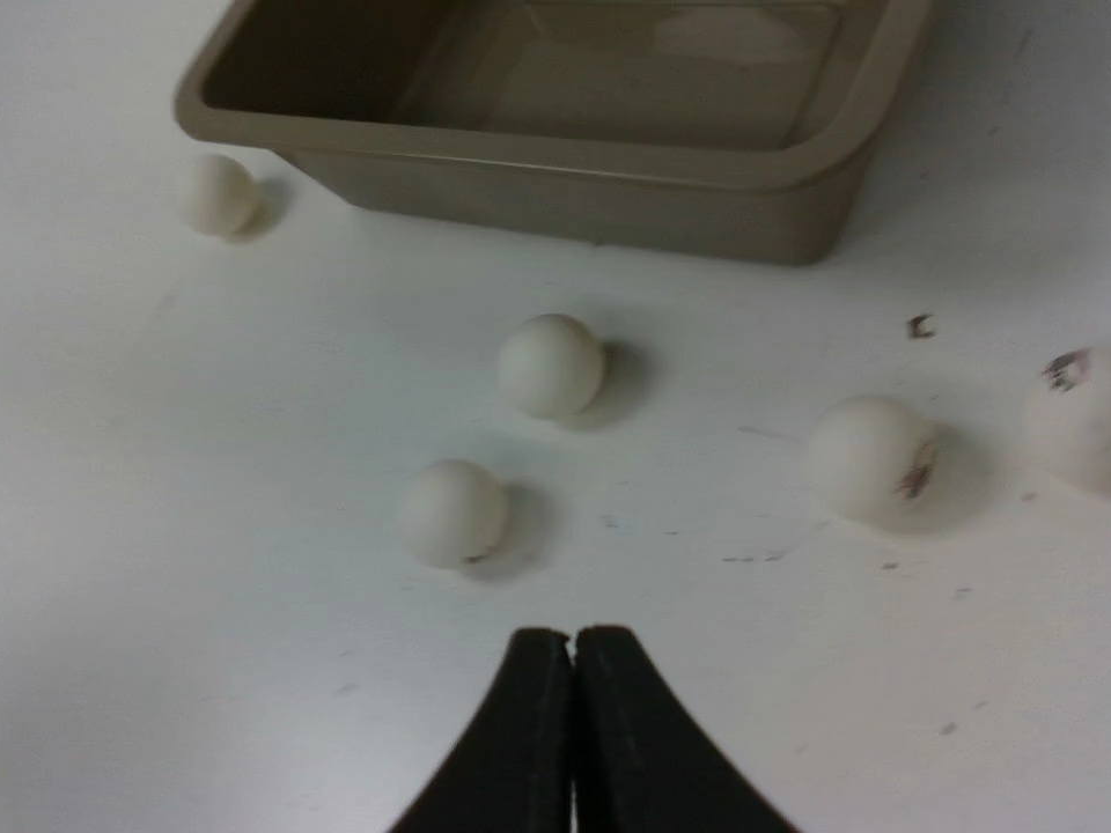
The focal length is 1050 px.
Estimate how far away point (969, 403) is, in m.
0.354
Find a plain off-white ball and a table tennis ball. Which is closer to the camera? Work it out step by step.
Plain off-white ball: at (1096, 420), depth ≈ 30.0 cm
Table tennis ball: at (551, 360), depth ≈ 38.2 cm
Comparison: 30.0 < 38.2
Closer: plain off-white ball
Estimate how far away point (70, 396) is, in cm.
52.4
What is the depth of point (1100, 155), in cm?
37.8
